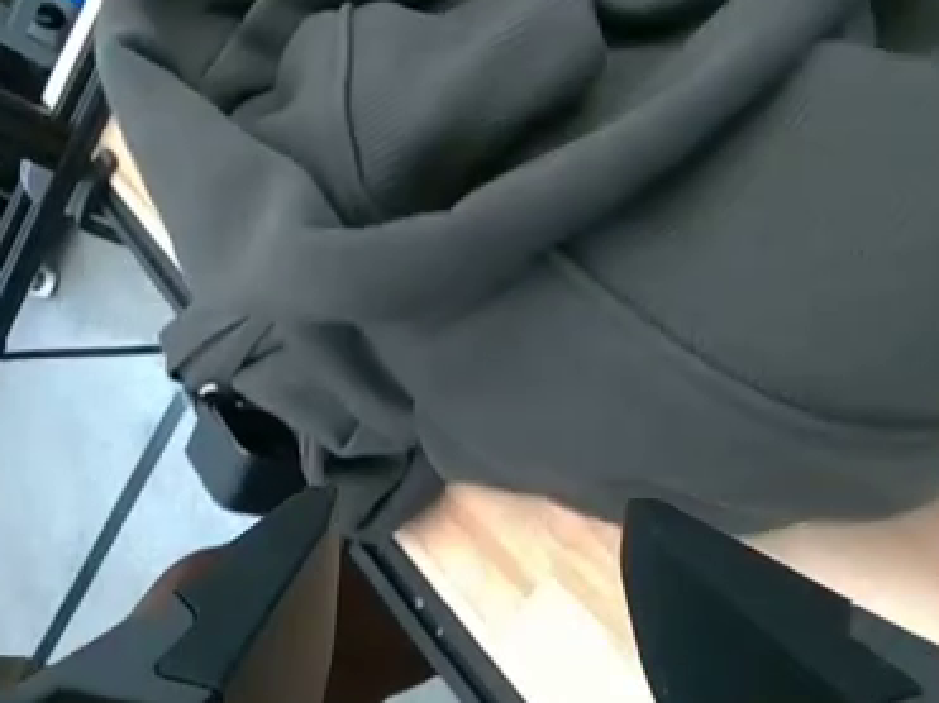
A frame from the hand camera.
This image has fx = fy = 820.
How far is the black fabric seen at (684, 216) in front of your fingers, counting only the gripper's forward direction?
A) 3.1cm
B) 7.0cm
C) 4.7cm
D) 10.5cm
B
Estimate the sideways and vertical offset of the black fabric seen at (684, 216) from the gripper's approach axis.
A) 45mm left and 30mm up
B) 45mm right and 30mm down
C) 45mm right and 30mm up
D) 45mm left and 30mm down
C
